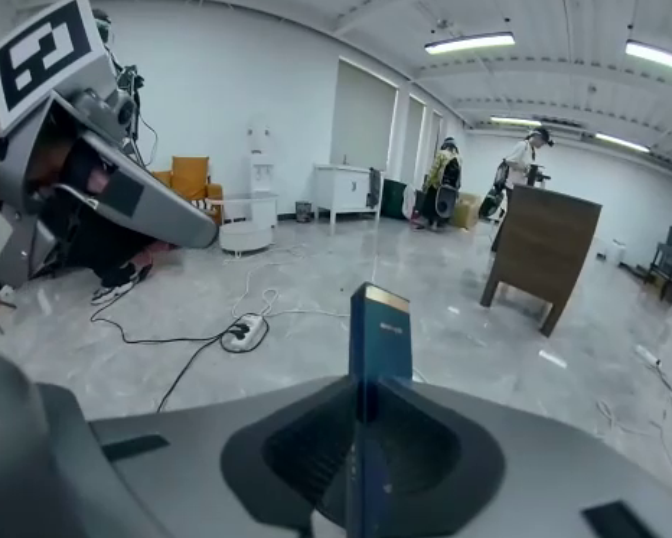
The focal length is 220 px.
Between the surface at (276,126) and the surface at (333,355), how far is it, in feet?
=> 9.0 feet
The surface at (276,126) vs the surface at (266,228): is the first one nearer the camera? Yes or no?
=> no
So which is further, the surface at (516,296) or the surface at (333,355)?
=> the surface at (516,296)
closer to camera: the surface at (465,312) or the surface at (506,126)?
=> the surface at (465,312)
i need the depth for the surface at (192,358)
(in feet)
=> 2.4 feet
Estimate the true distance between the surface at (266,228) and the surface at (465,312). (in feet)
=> 5.4 feet
